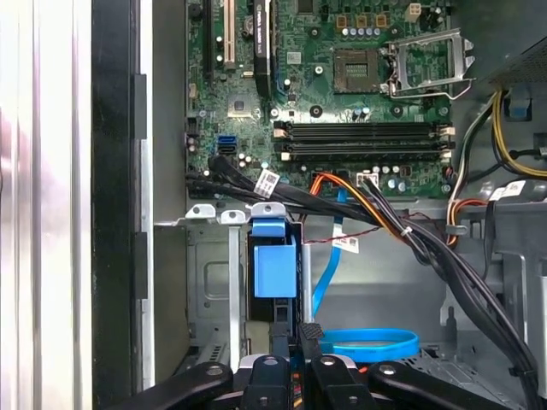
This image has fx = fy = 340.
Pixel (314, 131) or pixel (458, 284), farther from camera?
Pixel (314, 131).

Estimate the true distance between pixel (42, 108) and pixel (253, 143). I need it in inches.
8.6 inches.

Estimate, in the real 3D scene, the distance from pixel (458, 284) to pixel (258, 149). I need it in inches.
7.7 inches.

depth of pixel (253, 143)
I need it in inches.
12.4 inches.

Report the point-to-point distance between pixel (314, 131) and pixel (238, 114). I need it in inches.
2.9 inches.

